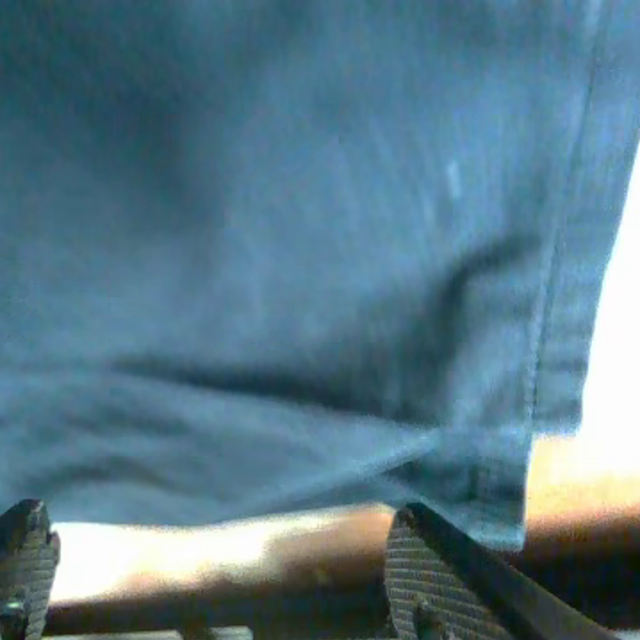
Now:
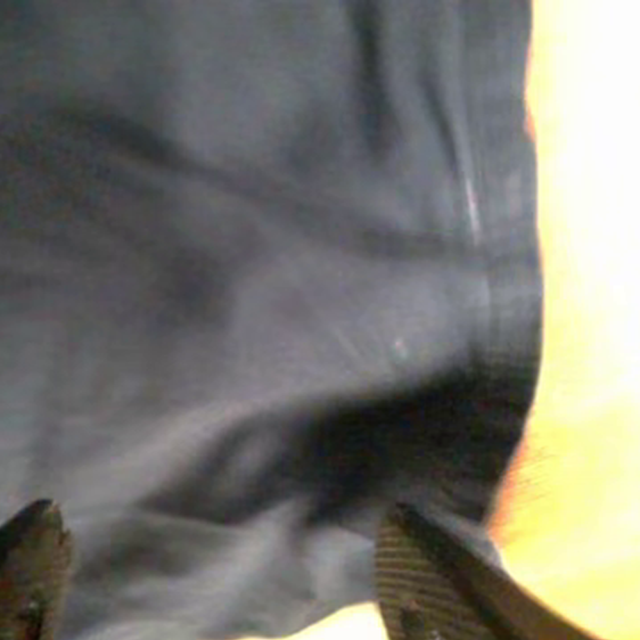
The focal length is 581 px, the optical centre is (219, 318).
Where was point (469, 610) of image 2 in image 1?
on the gripper
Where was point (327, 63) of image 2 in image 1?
out of view
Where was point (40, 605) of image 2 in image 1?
on the gripper
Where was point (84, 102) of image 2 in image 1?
out of view
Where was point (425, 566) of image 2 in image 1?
on the gripper
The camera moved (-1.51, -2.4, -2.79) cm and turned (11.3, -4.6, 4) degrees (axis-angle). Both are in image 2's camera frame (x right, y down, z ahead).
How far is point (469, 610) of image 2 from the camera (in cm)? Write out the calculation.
In image 1: it moves with the camera, so can't triangulate
Estimated depth ≈ 6.3 cm
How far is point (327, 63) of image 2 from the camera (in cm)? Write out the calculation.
In image 1: out of view, so can't triangulate
Estimated depth ≈ 11.9 cm
